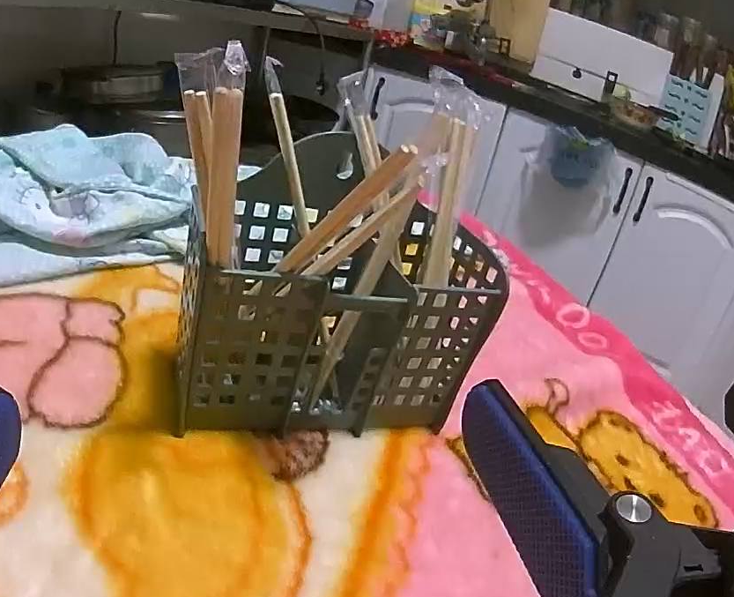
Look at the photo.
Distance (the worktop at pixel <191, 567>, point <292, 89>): 63 inches
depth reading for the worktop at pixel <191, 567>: 8 inches
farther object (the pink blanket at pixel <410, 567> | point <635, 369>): point <635, 369>
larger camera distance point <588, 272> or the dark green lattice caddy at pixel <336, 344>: point <588, 272>
